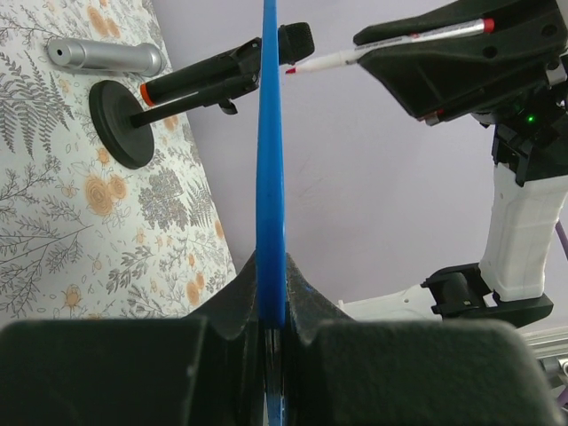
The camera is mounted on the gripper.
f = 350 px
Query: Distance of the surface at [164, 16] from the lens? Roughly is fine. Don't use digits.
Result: Seventy-three centimetres.
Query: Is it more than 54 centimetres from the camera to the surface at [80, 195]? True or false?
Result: False.
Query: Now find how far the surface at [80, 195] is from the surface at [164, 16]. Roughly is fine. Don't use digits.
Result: Fifty-six centimetres.
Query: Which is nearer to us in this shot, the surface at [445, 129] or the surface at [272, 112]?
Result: The surface at [272, 112].
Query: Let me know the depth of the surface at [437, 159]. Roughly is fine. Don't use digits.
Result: Seventy-four centimetres.
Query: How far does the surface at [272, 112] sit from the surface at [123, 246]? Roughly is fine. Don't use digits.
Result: Thirty-five centimetres.
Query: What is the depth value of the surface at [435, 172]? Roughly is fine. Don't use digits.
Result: Seventy-four centimetres.
